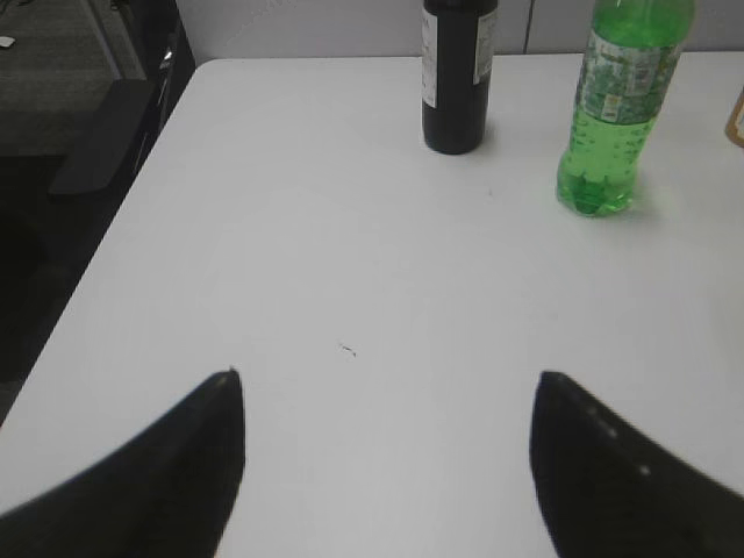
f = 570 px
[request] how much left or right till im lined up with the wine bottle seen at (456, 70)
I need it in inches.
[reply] About 2.4 in right, I think.
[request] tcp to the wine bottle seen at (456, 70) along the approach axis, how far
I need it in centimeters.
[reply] Roughly 38.9 cm.
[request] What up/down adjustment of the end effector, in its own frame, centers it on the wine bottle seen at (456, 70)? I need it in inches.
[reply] The gripper should go 2.2 in up.
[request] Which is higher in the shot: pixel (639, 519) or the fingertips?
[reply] The fingertips are higher in the shot.
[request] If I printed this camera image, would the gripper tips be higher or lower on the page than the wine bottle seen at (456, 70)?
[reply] In the camera image, the gripper tips appear lower than the wine bottle seen at (456, 70).
